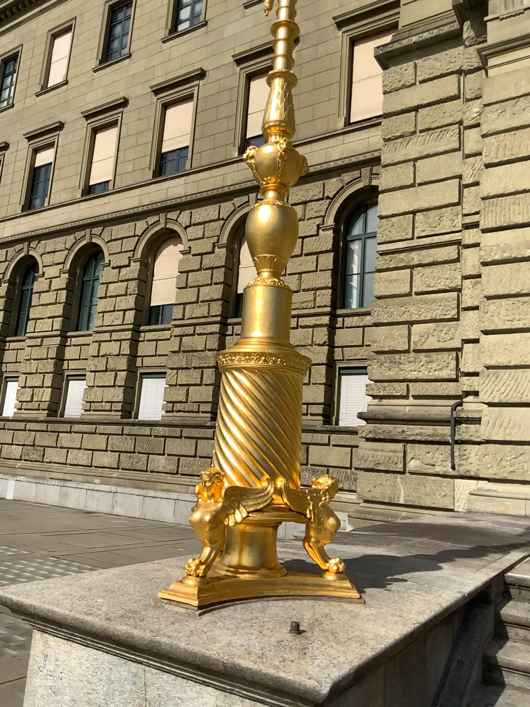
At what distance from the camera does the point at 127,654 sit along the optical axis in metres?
1.95

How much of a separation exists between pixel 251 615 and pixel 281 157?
1953mm

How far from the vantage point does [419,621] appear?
2125mm

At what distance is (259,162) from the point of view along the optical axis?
2.77 m

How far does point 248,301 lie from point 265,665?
1490 mm

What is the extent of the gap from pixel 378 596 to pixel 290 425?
2.58 feet

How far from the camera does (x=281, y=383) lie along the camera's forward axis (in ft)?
8.22

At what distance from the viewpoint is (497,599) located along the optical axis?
11.0 ft

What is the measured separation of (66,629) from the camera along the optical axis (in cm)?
207

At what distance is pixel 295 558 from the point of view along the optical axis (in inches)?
99.4

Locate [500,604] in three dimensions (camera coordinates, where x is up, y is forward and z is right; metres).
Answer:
(-1.47, 3.33, 1.34)

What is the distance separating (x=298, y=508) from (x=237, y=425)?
429 mm

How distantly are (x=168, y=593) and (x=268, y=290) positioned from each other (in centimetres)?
130

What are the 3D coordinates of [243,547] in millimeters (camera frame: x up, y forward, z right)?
(-801, 2342, -84)

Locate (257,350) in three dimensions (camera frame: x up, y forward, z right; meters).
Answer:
(-0.02, 2.50, -0.03)

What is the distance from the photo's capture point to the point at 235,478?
7.72 feet

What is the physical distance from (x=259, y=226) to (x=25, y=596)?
179 cm

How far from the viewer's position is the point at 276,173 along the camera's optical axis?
2.75 m
